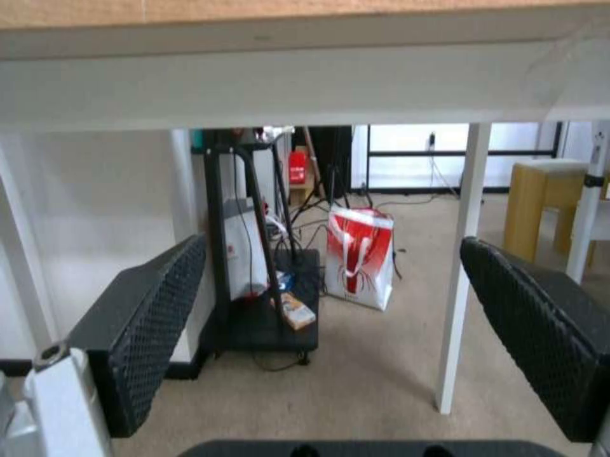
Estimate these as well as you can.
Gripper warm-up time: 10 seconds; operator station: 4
Guess how far the black rack at (255, 280) is from the lens.
Around 1.22 m.

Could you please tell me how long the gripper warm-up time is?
10 seconds

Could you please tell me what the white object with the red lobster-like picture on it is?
A bag

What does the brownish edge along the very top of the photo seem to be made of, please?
It seems to be made of wood.

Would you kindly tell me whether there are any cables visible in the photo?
Yes, there are cables visible in the photo.

